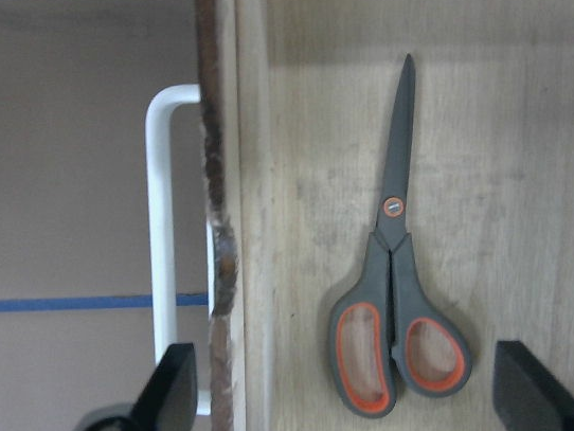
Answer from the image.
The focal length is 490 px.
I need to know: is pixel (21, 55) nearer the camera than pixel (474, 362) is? no
